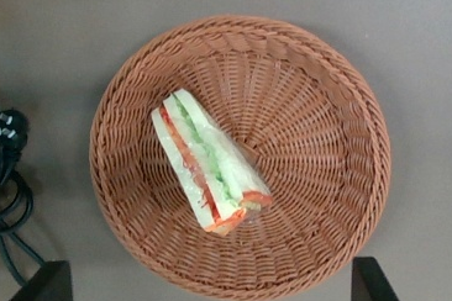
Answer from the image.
> Of the sandwich and the basket @ x=301, y=114, which is smaller once you account for perspective?
The sandwich.
> The spot occupied by the basket @ x=301, y=114 is where the sandwich @ x=225, y=190 needs to end up; what move in the camera's left/right, up/down and forward/back directions gets it there? Use millimeters.
Right by 70 millimeters, up by 64 millimeters, forward by 83 millimeters.
